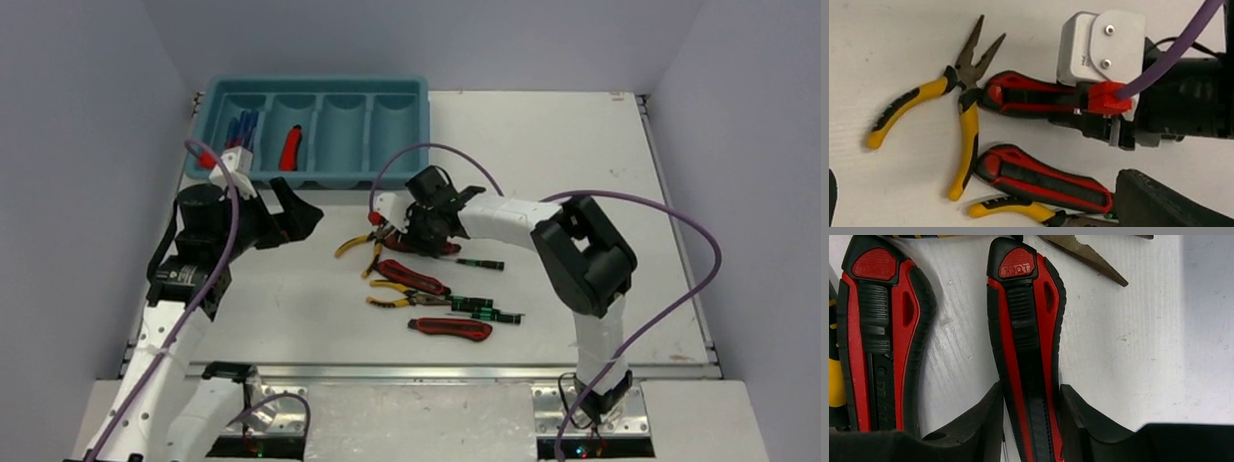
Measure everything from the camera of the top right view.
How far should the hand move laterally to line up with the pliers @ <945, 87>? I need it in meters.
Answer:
Close to 0.032 m to the left.
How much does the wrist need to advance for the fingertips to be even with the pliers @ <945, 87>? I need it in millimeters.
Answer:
Looks like 181 mm.
